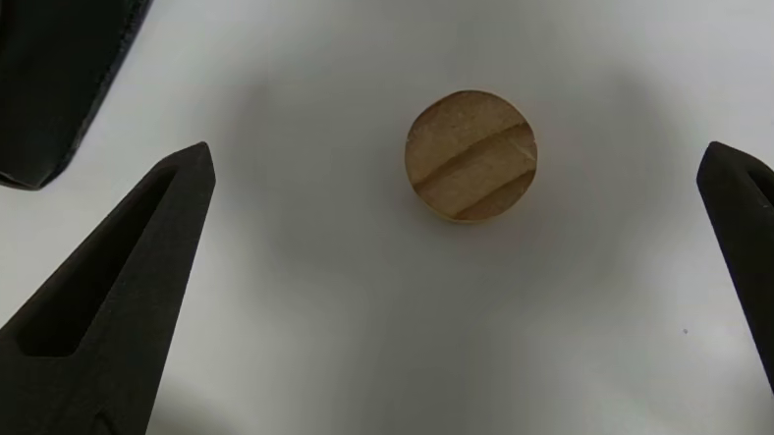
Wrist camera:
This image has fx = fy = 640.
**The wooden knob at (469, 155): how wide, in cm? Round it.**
Probably around 3 cm.

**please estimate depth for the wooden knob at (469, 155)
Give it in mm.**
Looks like 163 mm.

